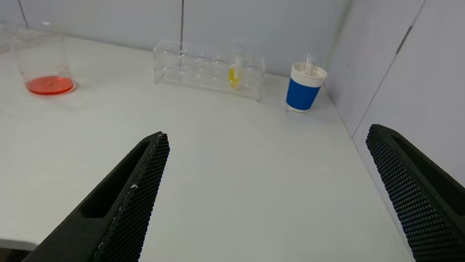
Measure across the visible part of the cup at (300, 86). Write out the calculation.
Real size ≈ 6.3 cm
Edge pixels: (289, 84), (317, 91)
Apparent size = √((317 - 289)² + (91 - 84)²) = 29 px
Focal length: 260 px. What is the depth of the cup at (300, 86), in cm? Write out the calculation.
Distance from the camera = focal length · real size / apparent size = 260 · 6.3 / 29 = 56.5 cm
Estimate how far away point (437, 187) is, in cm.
9.1
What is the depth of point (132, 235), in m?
0.086
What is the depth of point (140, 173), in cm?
9.6
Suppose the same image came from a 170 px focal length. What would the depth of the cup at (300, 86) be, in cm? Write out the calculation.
Distance from the camera = focal length · real size / apparent size = 170 · 6.3 / 29 = 36.9 cm
